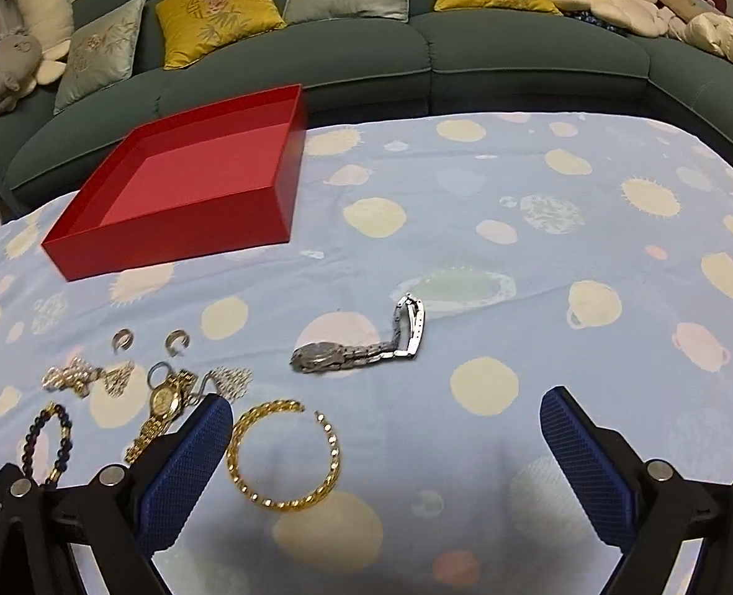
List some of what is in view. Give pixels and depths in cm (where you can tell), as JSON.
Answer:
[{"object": "gold cuff bangle", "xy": [283, 456]}, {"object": "green sofa", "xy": [383, 45], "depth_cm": 78.2}, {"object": "silver watch", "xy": [323, 356], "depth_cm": 20.9}]

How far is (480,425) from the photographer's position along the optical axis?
6.78 inches

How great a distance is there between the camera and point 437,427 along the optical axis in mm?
175

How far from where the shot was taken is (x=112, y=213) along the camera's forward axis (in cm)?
35.6

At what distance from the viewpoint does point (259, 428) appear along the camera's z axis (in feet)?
0.608

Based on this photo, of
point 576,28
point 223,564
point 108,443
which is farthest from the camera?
point 576,28

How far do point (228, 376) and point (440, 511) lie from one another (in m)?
0.136

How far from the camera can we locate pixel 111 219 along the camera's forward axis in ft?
1.144

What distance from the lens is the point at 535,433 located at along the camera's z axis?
0.164 metres

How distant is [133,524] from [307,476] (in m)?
0.118

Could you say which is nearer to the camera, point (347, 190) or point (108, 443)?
point (108, 443)

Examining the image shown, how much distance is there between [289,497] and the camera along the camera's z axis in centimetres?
16.0

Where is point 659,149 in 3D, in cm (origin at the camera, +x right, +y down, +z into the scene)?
(34.5, -17.2, 32.7)

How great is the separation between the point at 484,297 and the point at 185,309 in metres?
0.199

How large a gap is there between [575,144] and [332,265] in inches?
11.50

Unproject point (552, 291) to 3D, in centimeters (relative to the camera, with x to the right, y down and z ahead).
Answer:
(11.5, -0.3, 21.8)

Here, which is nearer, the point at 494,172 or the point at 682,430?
the point at 682,430

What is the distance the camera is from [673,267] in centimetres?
21.4
